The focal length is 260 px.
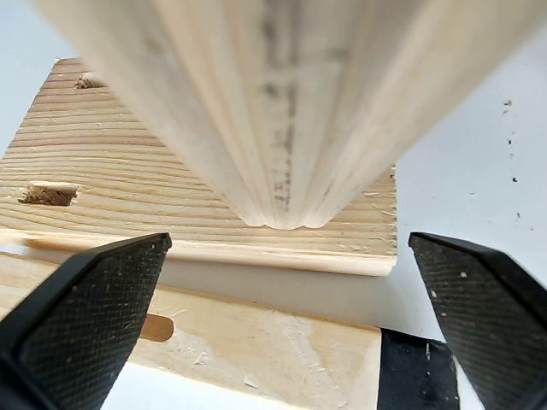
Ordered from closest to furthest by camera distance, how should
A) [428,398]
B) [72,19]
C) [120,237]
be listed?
[72,19]
[428,398]
[120,237]

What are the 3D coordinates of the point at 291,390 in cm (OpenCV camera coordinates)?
(0.4, 6.5, 10.0)

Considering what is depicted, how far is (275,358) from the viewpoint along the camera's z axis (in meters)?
0.104

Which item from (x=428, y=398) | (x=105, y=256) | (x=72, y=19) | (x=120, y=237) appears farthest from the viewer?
(x=120, y=237)

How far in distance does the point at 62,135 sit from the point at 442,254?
203 mm

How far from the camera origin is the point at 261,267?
0.464 ft

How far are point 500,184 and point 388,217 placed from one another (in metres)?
0.080

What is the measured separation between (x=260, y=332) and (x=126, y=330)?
0.052 m

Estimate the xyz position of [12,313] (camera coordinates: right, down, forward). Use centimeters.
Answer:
(-5.3, 1.8, 5.0)

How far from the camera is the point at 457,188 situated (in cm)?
14.3

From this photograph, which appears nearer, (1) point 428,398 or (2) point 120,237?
(1) point 428,398

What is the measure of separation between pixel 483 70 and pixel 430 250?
0.052 m

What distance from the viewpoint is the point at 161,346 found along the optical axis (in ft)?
0.366

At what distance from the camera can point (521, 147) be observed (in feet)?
0.481

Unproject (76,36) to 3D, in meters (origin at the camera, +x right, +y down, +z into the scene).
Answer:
(-0.034, -0.030, 0.042)

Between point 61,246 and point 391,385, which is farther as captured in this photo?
point 61,246

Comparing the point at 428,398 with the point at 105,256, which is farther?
the point at 428,398

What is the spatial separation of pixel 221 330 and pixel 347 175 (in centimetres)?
8.4

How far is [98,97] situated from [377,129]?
0.181 metres

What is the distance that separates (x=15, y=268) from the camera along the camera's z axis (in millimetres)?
135

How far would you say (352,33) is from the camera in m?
0.035

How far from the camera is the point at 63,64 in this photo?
0.179m

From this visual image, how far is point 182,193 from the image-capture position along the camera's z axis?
0.130 m
